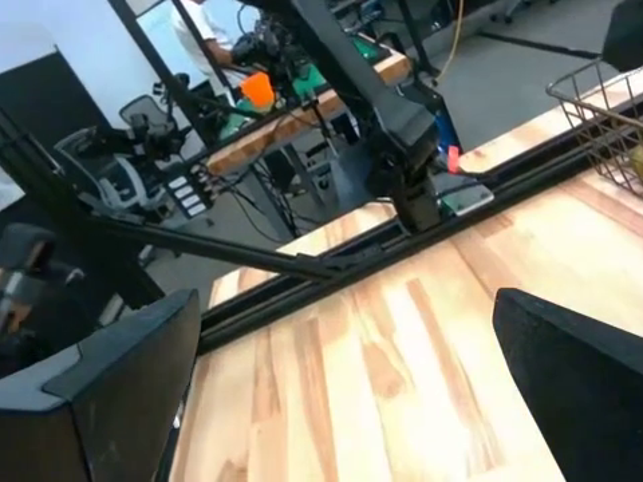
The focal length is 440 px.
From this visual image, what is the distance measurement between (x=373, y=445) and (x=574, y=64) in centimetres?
294.3

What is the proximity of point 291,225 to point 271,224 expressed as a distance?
8.0 centimetres

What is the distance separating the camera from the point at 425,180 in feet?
1.714

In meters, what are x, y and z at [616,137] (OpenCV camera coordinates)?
(0.335, -0.118, 0.494)

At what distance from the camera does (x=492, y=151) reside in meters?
0.649

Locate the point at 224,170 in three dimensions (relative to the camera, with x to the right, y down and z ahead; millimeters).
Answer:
(-353, -256, 1580)

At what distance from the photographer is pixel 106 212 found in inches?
19.52

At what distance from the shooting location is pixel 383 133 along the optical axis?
473mm

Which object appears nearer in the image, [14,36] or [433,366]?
[433,366]

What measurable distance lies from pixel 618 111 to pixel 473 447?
0.459 m

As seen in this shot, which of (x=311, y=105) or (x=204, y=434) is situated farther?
(x=311, y=105)

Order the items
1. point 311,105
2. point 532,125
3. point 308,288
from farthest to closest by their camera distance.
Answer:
1. point 311,105
2. point 532,125
3. point 308,288

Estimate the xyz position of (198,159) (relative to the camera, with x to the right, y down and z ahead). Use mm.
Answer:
(-470, -311, 1665)

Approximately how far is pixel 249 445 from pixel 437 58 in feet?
12.896

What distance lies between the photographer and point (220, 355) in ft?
1.892

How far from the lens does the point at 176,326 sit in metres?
0.090

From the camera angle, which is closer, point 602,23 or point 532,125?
point 532,125

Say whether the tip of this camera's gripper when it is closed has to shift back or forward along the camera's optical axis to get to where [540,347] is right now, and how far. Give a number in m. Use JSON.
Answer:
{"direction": "back", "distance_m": 0.019}

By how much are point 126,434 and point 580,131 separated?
0.611 meters

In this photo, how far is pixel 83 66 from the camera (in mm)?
3431

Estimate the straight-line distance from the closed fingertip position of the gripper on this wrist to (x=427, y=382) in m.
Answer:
0.311

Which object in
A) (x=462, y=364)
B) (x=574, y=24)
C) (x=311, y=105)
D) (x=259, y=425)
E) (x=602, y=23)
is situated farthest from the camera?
(x=574, y=24)

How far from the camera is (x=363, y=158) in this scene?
1.683 feet

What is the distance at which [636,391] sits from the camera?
68 mm

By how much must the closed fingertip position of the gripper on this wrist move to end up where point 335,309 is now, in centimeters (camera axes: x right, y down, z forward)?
(0.8, 6.7, 42.7)

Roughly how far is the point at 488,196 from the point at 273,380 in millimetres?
333

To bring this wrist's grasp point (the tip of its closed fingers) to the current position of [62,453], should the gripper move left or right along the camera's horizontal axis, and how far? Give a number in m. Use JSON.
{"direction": "left", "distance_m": 0.043}
